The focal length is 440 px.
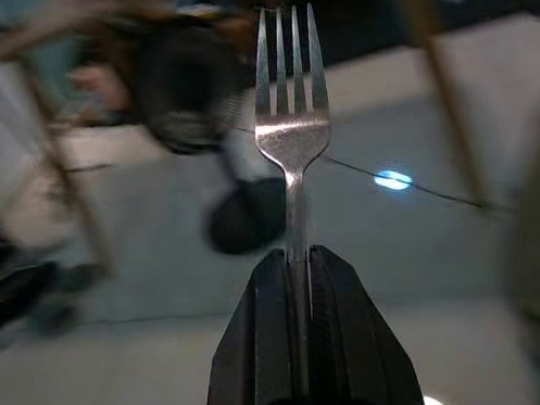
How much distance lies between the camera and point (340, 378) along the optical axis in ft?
0.23

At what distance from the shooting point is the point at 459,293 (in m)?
0.89

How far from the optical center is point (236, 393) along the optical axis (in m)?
0.07

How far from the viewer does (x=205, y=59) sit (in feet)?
3.32

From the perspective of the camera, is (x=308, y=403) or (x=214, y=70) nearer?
(x=308, y=403)

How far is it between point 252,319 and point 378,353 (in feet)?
0.07

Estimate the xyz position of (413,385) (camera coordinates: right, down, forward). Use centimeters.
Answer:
(2.4, 3.1, 7.4)

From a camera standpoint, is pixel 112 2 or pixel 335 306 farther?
pixel 112 2

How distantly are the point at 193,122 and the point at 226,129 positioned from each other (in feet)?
0.27

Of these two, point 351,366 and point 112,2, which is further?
point 112,2

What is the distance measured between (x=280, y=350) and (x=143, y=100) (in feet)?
3.50

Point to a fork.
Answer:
(290, 124)

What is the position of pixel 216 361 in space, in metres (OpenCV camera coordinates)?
(-0.010, 0.029, 0.079)

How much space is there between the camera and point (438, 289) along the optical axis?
0.91m

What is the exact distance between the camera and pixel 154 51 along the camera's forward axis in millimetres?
1012

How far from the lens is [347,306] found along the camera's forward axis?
0.270ft

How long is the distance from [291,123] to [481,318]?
33.82 inches

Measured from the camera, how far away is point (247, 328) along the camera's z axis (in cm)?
7.6
